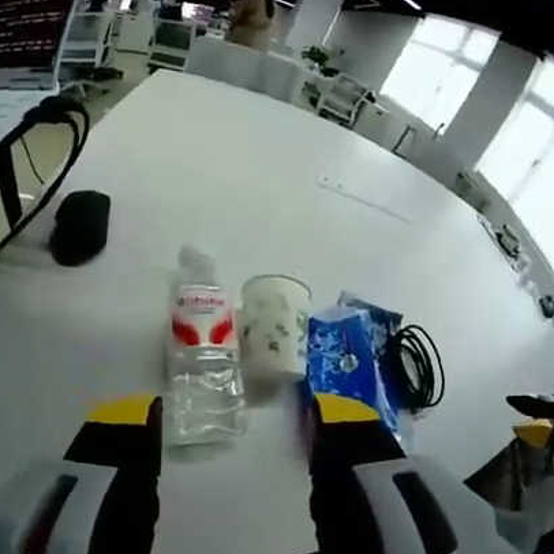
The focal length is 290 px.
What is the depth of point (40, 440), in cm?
15.1
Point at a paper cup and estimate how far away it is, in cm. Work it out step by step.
Location: (276, 300)
Edges: (271, 381), (277, 276)
Span in the image = √((277 - 271)² + (381 - 276)²) = 105 px
Physical span ≈ 8.6 cm
Depth = focal length × physical span / span in the image = 290 × 8.6 / 105 = 23.8 cm
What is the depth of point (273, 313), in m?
0.23
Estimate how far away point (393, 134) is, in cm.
291.0
